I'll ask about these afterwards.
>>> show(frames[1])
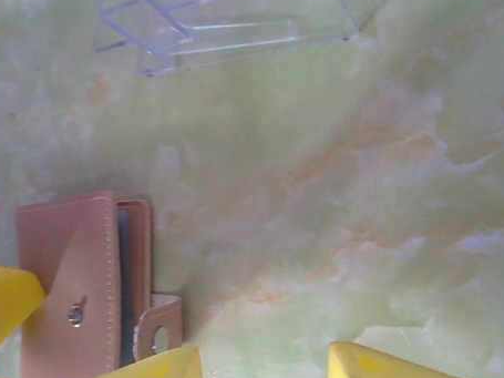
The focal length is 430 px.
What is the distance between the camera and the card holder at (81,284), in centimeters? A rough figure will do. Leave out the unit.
19
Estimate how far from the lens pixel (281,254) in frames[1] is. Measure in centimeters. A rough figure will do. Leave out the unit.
16
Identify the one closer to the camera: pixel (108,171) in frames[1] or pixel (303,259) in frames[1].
pixel (303,259) in frames[1]
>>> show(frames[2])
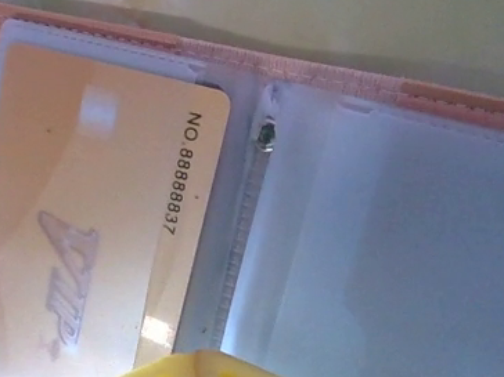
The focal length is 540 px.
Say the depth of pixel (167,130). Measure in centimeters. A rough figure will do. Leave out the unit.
11
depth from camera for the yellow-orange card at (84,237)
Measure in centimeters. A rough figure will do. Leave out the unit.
12
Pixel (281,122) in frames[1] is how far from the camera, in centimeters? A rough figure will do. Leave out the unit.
16
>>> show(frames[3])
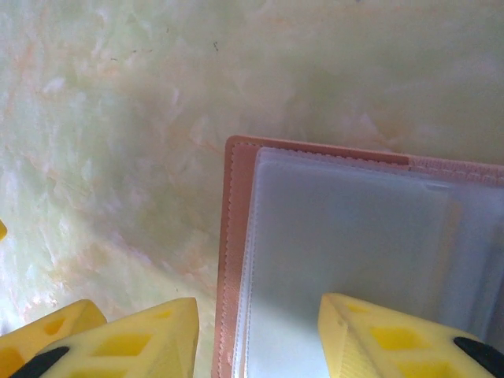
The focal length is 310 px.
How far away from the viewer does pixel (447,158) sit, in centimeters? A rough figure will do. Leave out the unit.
8
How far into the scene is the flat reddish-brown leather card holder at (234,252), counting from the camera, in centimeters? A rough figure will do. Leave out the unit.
12
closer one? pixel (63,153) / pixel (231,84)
pixel (231,84)
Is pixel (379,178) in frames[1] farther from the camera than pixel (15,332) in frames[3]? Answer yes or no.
Yes.
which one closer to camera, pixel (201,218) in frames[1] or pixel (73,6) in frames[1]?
pixel (201,218) in frames[1]
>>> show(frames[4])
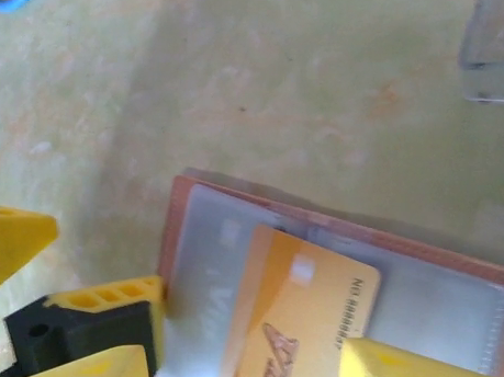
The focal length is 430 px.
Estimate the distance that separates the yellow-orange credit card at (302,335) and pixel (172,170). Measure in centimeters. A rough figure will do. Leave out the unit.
10
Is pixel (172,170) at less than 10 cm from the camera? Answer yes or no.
No.
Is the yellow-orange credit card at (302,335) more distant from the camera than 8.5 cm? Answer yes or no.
Yes.
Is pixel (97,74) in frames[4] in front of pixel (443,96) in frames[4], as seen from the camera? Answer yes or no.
No.
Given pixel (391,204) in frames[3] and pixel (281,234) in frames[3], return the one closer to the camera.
pixel (391,204) in frames[3]
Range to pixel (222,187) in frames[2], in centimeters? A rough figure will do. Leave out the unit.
11
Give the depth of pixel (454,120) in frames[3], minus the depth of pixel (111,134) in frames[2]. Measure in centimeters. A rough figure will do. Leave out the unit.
-4
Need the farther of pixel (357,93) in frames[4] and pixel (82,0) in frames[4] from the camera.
pixel (82,0) in frames[4]
